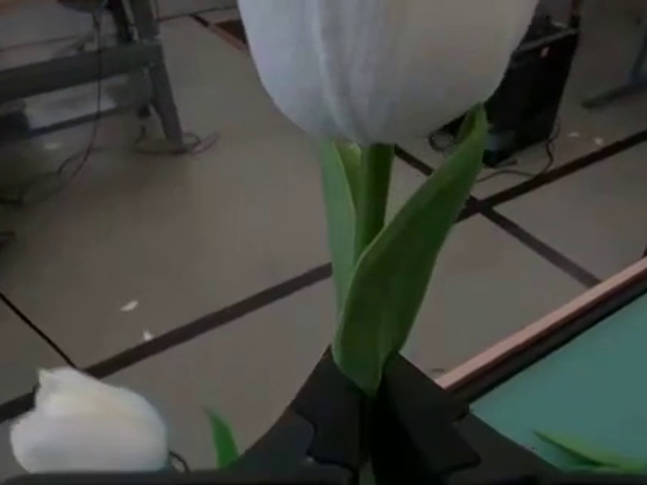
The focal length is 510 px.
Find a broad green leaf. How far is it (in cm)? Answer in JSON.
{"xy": [393, 267], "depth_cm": 8.6}
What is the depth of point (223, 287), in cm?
195.4
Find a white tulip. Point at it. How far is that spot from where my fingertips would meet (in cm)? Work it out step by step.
Where the fingertips would meet: at (369, 373), depth ≈ 11.0 cm
White tulip: at (376, 67), depth ≈ 7.3 cm
Ahead = object depth - fingertip depth = 7.3 - 11.0 = -3.7 cm
Right of the fingertips ≈ -0.2 cm
Down from the fingertips ≈ -5.0 cm
Total distance = sqrt(ahead^2 + right^2 + down^2) = sqrt((-3.7)^2 + (-0.2)^2 + (-5.0)^2) = 6.2 cm
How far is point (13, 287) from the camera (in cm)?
196.9
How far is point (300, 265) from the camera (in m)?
2.039
